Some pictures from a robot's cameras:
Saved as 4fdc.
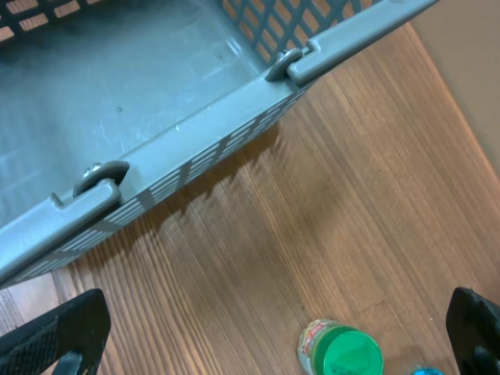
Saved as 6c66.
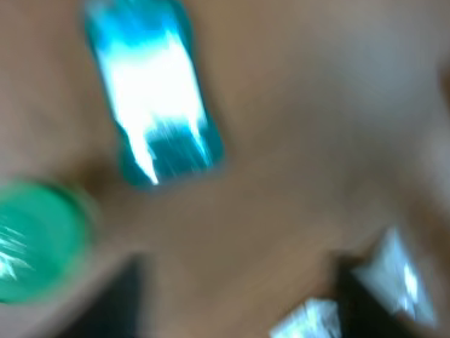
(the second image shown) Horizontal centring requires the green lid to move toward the right.
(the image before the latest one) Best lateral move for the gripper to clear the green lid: left.
